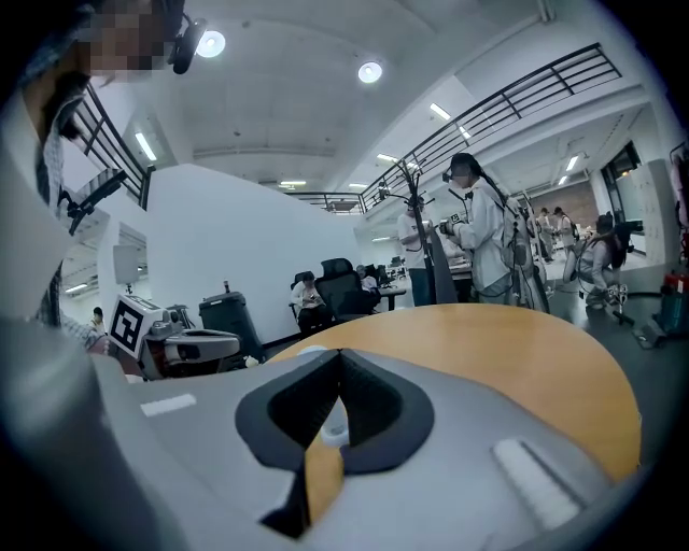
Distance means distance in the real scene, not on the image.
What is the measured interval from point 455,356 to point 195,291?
8.964 feet

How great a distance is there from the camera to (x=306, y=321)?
2064mm

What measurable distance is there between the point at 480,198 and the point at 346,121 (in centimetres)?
497.9

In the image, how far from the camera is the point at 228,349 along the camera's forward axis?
0.173 meters

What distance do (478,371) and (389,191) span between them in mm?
5121

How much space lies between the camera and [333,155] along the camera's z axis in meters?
5.123

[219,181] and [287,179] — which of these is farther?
[287,179]

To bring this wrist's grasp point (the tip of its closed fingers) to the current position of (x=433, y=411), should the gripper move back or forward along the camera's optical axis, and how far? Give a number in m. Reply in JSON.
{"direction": "back", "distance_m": 0.057}

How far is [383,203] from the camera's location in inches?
163.44

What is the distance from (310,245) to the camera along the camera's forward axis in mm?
2828

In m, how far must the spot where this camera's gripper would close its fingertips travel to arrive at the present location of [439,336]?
0.484

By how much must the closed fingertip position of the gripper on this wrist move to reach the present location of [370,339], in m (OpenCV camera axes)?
(0.102, 0.205, 0.465)

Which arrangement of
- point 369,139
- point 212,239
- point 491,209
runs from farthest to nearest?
point 369,139
point 212,239
point 491,209

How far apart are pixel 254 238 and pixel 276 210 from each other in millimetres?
622

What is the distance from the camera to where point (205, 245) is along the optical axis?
1892 mm

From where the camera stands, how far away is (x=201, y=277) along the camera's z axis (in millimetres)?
1826

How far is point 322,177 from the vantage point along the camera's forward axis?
6.155 meters

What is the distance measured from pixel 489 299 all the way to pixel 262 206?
3062 millimetres

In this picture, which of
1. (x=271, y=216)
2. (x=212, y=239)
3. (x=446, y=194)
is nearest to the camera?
(x=212, y=239)

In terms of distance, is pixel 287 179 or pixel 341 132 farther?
pixel 287 179

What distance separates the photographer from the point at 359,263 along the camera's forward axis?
10.958ft

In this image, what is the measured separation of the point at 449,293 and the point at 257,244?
2.525 meters

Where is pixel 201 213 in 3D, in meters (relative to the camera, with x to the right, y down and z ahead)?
(-2.141, -0.844, 1.884)

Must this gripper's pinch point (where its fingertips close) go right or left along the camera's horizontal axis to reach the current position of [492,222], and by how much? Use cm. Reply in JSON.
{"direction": "right", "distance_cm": 83.6}

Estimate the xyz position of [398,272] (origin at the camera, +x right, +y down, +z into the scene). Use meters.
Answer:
(2.308, 0.117, 6.786)

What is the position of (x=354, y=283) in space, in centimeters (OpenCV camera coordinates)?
(8.8, 12.5, 149.1)

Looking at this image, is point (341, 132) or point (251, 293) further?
point (341, 132)
